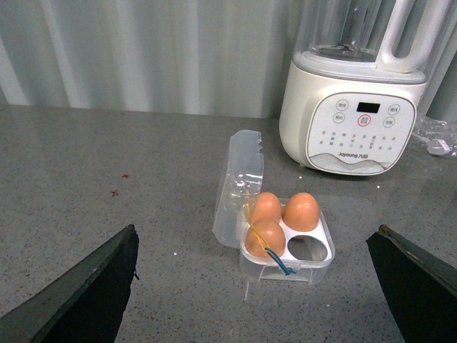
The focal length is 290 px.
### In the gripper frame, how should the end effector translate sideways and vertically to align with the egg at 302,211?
right: 0.074 m, down: 0.123 m

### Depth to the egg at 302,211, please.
0.317 m

